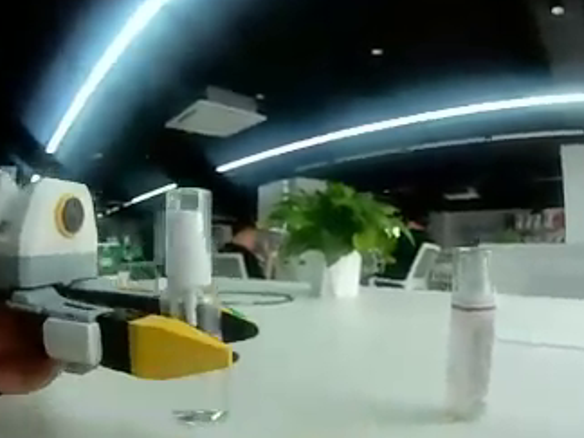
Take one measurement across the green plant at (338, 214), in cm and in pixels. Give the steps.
Physical size ≈ 19.3 cm
Edge pixels: (336, 182), (341, 256)
Size in the image = √((341 - 336)² + (256 - 182)²) = 74 px
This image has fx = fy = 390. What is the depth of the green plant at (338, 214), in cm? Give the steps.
Distance from the camera = focal length × physical size / size in the image = 390 × 19.3 / 74 = 101.7 cm
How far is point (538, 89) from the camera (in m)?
3.205
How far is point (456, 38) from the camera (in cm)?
260.9
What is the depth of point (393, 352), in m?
0.464
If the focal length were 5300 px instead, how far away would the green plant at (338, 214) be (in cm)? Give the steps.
Distance from the camera = focal length × physical size / size in the image = 5300 × 19.3 / 74 = 1382.3 cm
